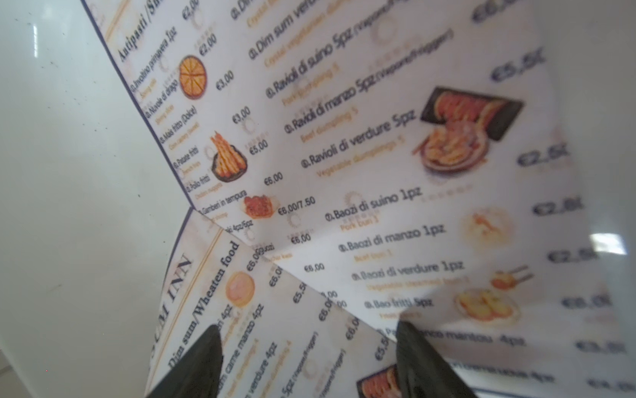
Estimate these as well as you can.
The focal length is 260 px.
the point at (507, 208) depth estimate: 6.6 cm.
the point at (63, 233) depth estimate: 13.7 cm.
the point at (448, 371) depth estimate: 7.1 cm.
the point at (147, 198) depth estimate: 14.5 cm.
the point at (265, 91) depth estimate: 8.3 cm.
the point at (230, 109) depth estimate: 9.3 cm.
the point at (376, 207) distance from viewpoint: 8.2 cm.
